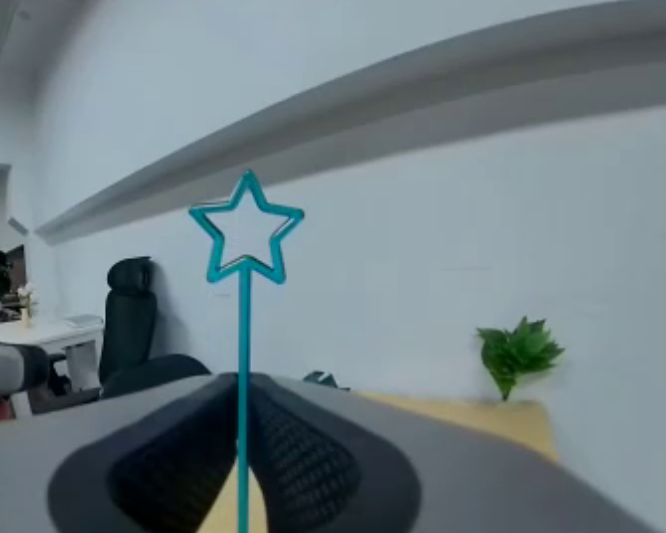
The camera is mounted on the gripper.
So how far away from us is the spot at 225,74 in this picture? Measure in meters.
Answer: 0.715
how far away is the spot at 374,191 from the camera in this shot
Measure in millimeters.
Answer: 765
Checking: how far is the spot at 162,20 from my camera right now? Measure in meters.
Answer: 0.816
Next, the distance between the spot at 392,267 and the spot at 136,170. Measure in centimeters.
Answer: 98.0
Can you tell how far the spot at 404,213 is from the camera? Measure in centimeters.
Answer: 74.4
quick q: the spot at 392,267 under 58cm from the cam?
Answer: No
